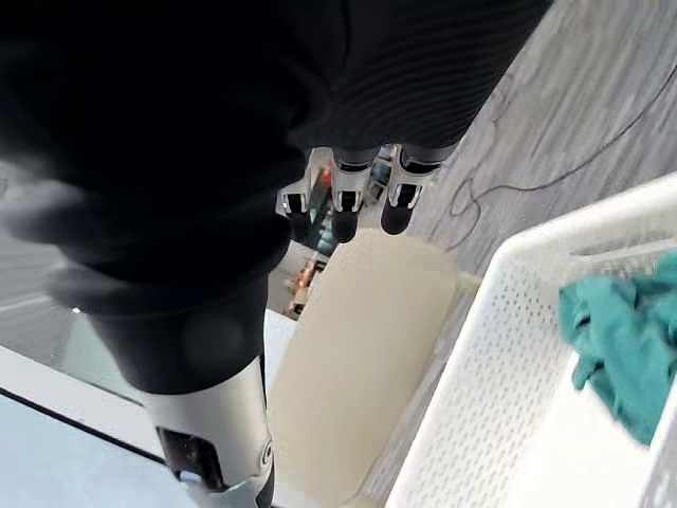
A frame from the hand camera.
**How far back from the lens is pixel (557, 405)?**
Around 32.9 cm

**Say the depth of pixel (545, 345).**
Around 36.4 cm

**How far away does pixel (578, 366) sit from the point where this was shot?**
Around 31.1 cm

**Depth to pixel (450, 79), please.**
Around 6.6 cm

**Say the depth of pixel (471, 387).**
Around 36.7 cm

